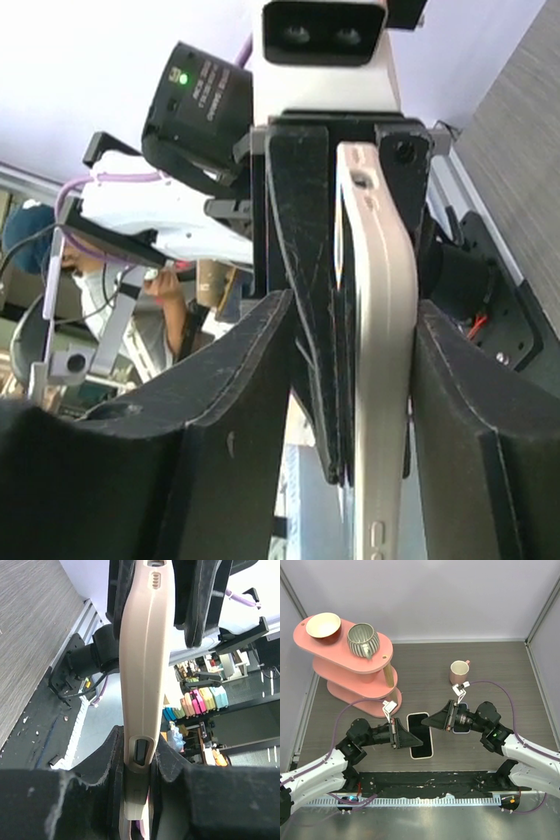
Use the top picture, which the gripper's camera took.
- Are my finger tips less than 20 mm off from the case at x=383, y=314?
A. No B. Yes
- A
